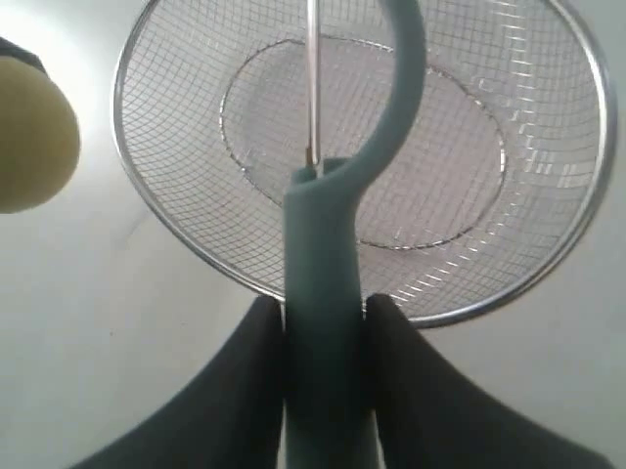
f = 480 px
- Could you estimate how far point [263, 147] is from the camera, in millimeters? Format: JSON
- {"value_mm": 348}
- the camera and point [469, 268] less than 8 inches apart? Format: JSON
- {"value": false}
